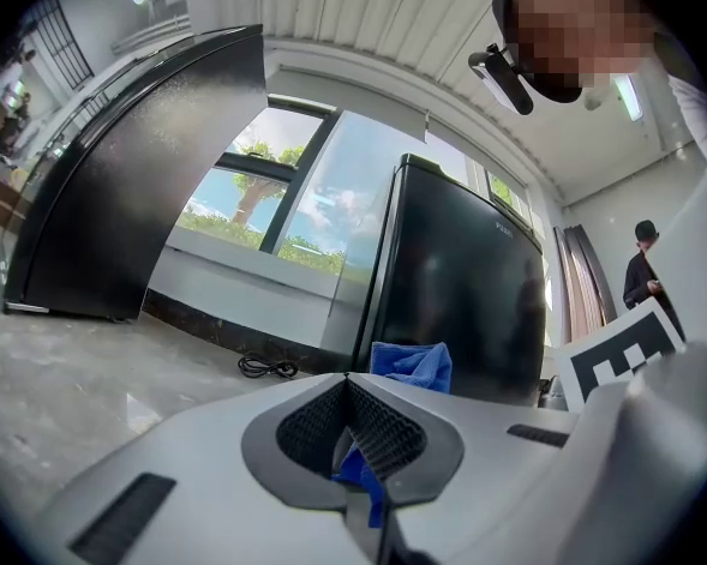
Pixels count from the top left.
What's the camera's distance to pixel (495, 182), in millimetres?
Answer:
1754 millimetres
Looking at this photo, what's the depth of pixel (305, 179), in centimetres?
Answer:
105.3 centimetres
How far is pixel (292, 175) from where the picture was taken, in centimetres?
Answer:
106.8 centimetres
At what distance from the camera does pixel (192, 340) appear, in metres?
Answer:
0.497 metres
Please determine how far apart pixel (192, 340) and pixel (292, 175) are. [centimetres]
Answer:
109.7 centimetres
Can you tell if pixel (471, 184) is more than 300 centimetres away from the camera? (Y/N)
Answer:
N
